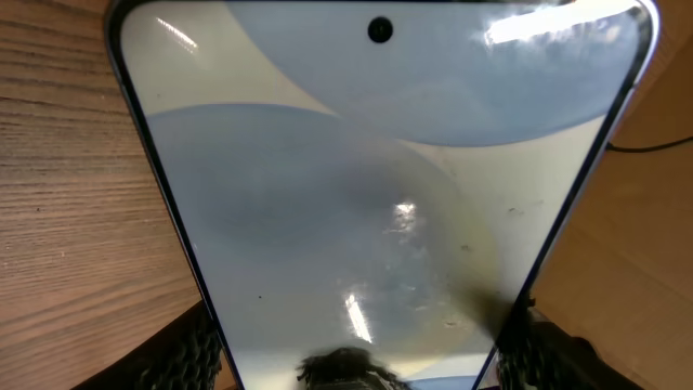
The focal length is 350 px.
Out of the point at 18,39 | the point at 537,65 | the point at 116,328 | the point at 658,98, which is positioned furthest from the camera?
the point at 658,98

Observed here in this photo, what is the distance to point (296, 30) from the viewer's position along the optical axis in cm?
5.6

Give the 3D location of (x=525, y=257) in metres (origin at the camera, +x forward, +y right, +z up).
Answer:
(0.078, 0.040, -0.014)

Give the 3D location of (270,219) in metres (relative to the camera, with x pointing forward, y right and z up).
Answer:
(0.074, -0.016, -0.005)

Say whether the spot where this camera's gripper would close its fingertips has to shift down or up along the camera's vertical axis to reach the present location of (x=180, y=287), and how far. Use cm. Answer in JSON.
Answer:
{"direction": "down", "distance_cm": 3.2}

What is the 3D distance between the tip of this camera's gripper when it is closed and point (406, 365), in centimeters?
2.1

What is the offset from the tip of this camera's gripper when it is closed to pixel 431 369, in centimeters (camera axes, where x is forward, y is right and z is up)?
(0.1, 2.4, -1.4)

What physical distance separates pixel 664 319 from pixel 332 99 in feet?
2.82

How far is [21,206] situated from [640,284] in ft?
2.90

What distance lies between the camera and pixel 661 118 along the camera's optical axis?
2.036 ft

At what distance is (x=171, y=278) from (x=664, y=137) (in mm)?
800

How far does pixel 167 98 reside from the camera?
0.06m

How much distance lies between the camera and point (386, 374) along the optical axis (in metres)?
0.10

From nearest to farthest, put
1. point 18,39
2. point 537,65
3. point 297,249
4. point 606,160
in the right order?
point 537,65 → point 297,249 → point 18,39 → point 606,160

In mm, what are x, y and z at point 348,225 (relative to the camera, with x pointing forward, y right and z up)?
(75, 0, -6)

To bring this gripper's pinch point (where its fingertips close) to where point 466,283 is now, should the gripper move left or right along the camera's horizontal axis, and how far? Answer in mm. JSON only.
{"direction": "right", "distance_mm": 29}

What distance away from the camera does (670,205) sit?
62.0cm

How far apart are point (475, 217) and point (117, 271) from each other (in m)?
0.22

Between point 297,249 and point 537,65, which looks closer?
point 537,65

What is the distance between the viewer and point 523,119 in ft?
0.20

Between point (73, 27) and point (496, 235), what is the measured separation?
171 mm

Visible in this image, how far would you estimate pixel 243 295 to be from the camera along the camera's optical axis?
0.277 feet

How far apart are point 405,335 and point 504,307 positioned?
2.5 cm

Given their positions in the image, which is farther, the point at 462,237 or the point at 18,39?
the point at 18,39

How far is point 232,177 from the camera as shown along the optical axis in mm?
69

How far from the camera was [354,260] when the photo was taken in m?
0.08

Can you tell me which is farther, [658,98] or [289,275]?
[658,98]
